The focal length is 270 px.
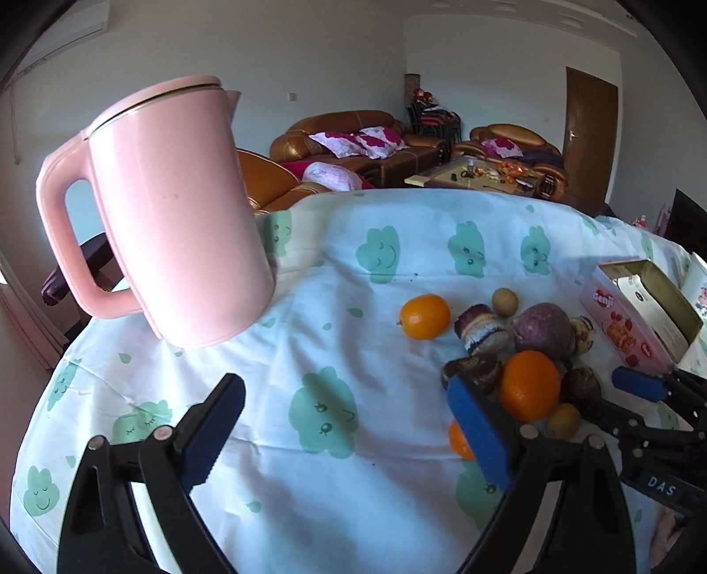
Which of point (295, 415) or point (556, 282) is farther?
point (556, 282)

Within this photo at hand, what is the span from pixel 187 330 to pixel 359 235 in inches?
7.52

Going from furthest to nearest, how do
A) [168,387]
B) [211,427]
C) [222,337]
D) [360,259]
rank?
[360,259]
[222,337]
[168,387]
[211,427]

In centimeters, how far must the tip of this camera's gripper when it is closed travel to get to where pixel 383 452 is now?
5.8

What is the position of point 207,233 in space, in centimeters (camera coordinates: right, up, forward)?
(-10.3, 5.1, 17.9)

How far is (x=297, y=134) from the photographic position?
83.39 inches

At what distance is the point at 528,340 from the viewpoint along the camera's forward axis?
0.16 metres

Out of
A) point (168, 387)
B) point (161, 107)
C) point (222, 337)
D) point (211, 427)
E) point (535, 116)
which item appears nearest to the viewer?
point (211, 427)

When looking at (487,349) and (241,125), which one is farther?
(241,125)

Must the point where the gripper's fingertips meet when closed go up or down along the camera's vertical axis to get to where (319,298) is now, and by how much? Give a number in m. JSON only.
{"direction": "up", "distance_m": 0.038}

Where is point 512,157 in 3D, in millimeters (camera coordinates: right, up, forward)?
(2080, 1801, 2532)

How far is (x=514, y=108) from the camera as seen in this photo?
2.59 metres

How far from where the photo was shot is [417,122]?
10.906 feet

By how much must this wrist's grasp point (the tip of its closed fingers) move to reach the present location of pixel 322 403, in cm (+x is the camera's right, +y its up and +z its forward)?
(-1.5, -3.1, 3.6)

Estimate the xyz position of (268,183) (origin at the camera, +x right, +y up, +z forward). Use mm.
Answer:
(-305, 470, 968)

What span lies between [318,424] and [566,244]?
34.0 centimetres

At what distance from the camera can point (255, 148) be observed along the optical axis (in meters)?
2.08

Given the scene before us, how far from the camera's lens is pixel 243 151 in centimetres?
101.8

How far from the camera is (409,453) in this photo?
0.450 feet

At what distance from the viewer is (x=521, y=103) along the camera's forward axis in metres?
2.47

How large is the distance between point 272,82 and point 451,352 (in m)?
2.79

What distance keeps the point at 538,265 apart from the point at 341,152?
2167 mm

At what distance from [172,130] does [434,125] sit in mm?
4078

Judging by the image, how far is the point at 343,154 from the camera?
2031mm

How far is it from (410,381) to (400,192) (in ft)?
0.71

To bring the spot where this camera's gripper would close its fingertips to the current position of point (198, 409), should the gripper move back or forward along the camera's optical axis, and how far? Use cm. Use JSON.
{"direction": "back", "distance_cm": 5.4}

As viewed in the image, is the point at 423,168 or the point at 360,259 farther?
the point at 423,168
